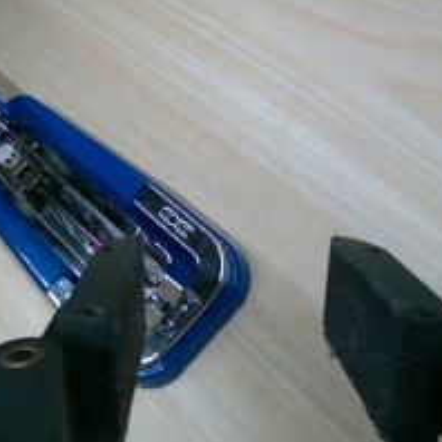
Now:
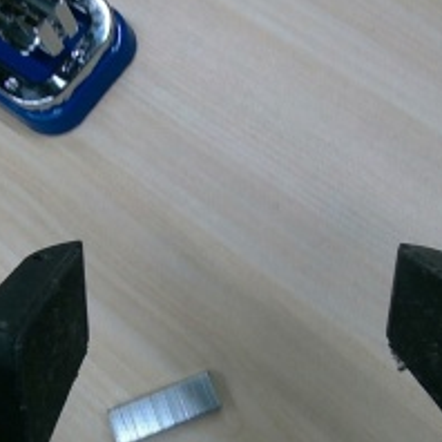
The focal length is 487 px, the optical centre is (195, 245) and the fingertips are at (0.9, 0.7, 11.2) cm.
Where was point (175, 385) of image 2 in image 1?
out of view
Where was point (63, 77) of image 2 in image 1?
[170, 330]
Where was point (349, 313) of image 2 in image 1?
out of view
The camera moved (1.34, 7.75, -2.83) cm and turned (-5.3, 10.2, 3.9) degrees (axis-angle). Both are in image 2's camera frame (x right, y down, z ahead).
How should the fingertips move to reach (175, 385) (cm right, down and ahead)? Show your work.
In image 1: out of view, so can't triangulate
Estimated depth ≈ 16.1 cm
Right of the camera = (x − centre x) × depth ÷ focal length = (175 − 195) × 16.1 ÷ 487 = -0.7 cm
Down from the camera = (y − centre y) × depth ÷ focal length = (385 − 245) × 16.1 ÷ 487 = 4.6 cm
From the fingertips = (right, down, depth) − fingertips = (-0.7, 4.6, 16.1) − (0.9, 0.7, 11.2) = (-1.6, 3.9, 4.9) cm
Is that point where the fingertips would close? no
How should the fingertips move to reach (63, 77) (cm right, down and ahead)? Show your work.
In image 1: (170, 330)
Lens distortion: small
Corrected for the turn = (170, 330) rotated by (5.3, -10.2, -3.9) degrees = (87, 290)
Shift in y = 290 − 77 = 213 px
Pixels from centre = 290 − 245 = 45 px
Depth = (focal length × move down − pixels from centre × move ahead) ÷ shift = (487 × 7.75 − 45 × (-2.83)) ÷ 213 = (3774.25 − (-127.35)) ÷ 213 = 3901.6 ÷ 213 = 18.3 cm
Right of the camera = (x − centre x) × depth ÷ focal length = (63 − 195) × 18.3 ÷ 487 = -5.0 cm
Down from the camera = (y − centre y) × depth ÷ focal length = (77 − 245) × 18.3 ÷ 487 = -6.3 cm
From the fingertips = (right, down, depth) − fingertips = (-5.0, -6.3, 18.3) − (0.9, 0.7, 11.2) = (-5.9, -7.0, 7.1) cm
Is that point where the fingertips would close? no
